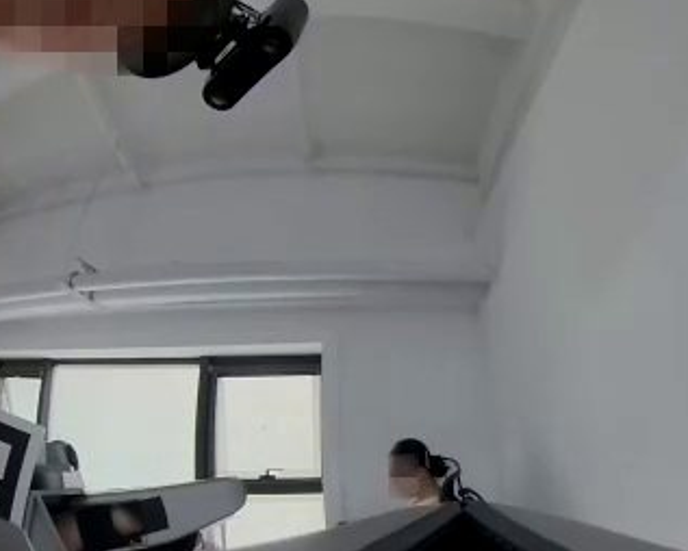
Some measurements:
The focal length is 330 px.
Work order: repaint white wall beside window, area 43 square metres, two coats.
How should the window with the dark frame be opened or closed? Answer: Gently, using its handle
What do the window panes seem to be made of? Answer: They seem to be made of glass.
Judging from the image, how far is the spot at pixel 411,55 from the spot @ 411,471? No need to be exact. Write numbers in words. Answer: two hundred forty-three centimetres
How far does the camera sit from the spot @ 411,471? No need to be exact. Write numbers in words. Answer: one hundred twenty-two centimetres
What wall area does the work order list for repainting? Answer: 43 square metres
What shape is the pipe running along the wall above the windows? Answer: It is long and cylindrical, like a tube.
